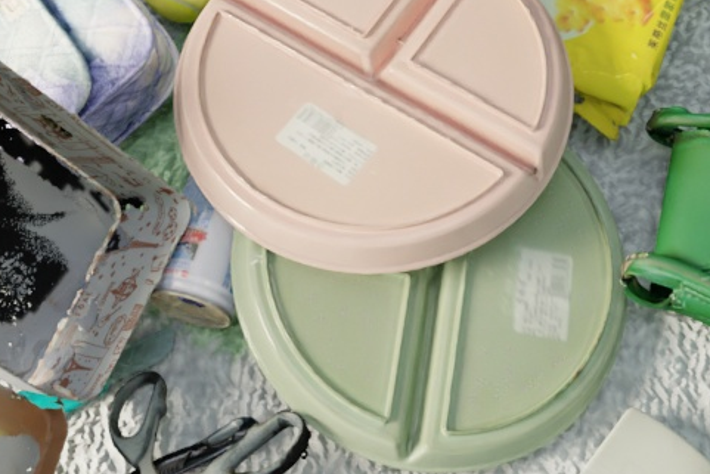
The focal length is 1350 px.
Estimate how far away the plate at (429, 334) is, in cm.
75.9
